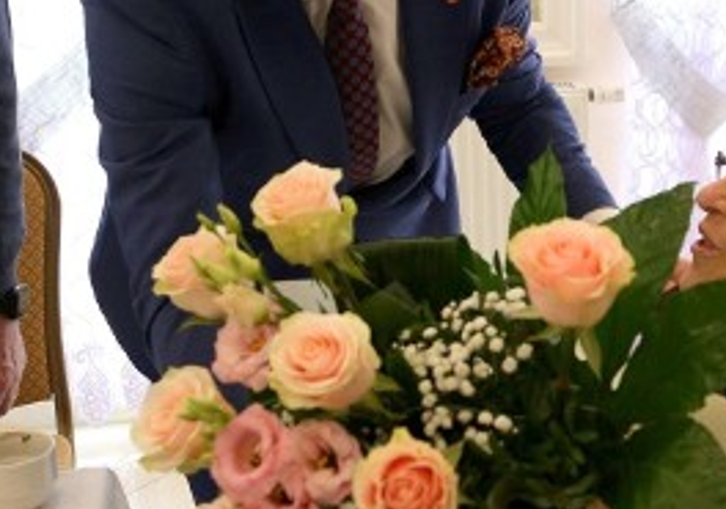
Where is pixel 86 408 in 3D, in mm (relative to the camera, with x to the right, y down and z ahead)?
(-712, 401, 3775)

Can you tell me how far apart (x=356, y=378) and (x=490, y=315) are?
0.12m

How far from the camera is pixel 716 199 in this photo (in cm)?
144

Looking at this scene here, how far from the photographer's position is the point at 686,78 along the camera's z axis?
3.68m

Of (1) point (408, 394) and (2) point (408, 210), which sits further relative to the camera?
(2) point (408, 210)

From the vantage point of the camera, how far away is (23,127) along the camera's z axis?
3.50 meters

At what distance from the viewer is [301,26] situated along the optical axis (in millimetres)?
1675

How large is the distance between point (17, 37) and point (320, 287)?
8.23 ft

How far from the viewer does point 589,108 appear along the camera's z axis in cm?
371

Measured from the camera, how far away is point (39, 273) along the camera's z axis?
8.73 ft

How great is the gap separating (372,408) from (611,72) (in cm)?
289

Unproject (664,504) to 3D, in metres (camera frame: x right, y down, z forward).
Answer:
(0.20, 0.17, 0.92)

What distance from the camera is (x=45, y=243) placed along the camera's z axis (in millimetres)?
2649

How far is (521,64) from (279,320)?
990mm

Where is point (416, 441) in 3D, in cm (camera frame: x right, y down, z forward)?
(4, 13, 94)

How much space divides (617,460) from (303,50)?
846 millimetres

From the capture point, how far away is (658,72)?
3.69 m

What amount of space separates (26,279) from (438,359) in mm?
1817

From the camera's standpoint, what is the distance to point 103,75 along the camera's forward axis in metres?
1.68

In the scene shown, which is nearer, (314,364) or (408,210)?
(314,364)
